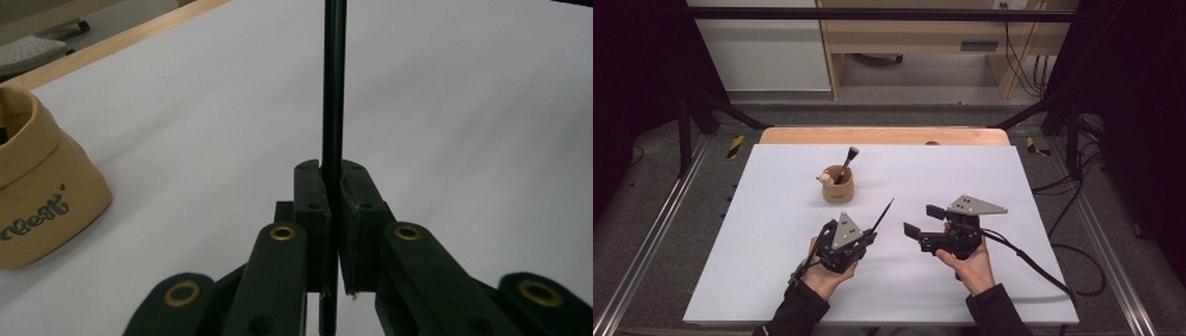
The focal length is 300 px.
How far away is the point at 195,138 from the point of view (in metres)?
0.250

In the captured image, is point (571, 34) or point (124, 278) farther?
point (571, 34)

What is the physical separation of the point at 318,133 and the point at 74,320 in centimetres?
19.5

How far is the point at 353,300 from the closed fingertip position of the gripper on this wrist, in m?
0.083

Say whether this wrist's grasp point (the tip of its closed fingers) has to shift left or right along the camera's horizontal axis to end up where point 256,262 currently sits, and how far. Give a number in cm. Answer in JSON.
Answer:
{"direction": "left", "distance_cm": 1.8}

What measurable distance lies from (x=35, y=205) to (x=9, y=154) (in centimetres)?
3.3

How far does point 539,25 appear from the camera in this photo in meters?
0.320

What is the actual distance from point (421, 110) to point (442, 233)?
113mm

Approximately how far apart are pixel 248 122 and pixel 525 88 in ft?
0.786

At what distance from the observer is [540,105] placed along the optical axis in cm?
24.4

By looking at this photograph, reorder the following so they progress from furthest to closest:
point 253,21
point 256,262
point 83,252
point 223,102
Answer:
point 253,21 > point 223,102 > point 83,252 > point 256,262

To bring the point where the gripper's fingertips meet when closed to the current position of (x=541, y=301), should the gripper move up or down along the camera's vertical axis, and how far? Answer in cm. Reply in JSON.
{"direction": "down", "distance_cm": 1.6}

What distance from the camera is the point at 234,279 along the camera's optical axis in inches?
2.53

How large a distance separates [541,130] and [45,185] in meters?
0.333

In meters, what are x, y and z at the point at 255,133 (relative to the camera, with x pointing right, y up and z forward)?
(-0.034, 0.028, 0.249)

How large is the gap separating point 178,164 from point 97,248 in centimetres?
7.7

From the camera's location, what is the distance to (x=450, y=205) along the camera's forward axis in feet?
0.637

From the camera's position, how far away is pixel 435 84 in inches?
10.73

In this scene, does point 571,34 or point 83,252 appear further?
point 571,34

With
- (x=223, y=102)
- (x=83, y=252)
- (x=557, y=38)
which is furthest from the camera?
(x=557, y=38)

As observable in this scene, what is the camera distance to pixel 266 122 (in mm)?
257

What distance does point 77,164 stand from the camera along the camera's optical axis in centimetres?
18.5

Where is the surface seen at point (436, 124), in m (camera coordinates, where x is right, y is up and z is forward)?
(0.111, 0.035, 0.241)

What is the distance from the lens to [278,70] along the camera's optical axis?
0.305 metres

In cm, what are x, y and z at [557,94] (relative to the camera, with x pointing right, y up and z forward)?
(21.7, 6.1, 25.1)

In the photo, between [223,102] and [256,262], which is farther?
[223,102]

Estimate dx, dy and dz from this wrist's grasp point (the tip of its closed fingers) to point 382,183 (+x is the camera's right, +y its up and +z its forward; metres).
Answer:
(0.049, -0.004, 0.095)
